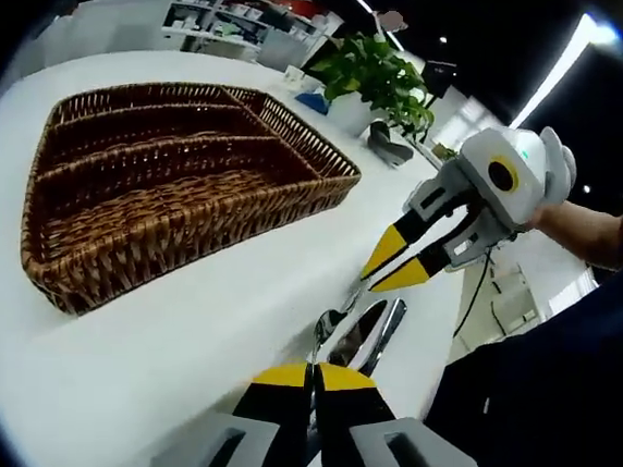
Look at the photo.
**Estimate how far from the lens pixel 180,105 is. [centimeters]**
Estimated at 19.8 centimeters.

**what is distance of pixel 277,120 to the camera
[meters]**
0.358 meters from the camera.

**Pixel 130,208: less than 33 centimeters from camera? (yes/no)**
yes

